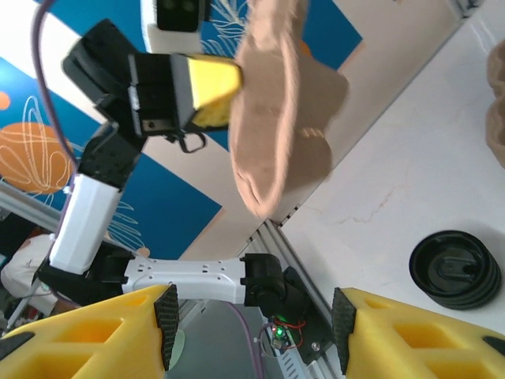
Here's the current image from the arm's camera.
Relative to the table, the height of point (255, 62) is 39.3 centimetres.
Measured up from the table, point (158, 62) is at 44.1 centimetres.
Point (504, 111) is 8.6 centimetres above the table.
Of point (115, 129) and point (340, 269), point (340, 269) is lower.
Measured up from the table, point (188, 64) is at 42.4 centimetres.
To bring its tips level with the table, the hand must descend 37.4 centimetres.
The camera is 43.2 centimetres above the table.
